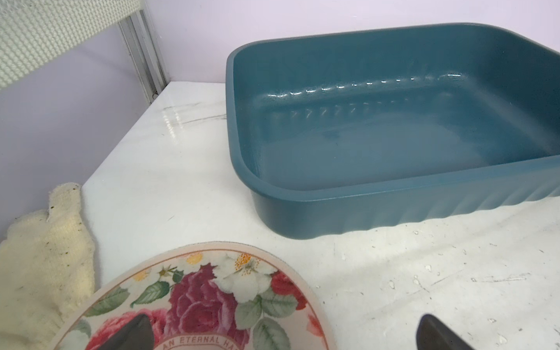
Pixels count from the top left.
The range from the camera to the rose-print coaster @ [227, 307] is 17.8 cm.
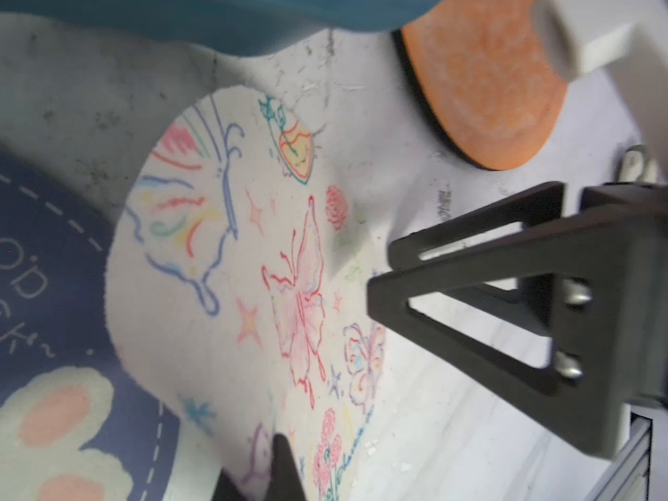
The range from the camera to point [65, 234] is 10.1 cm.
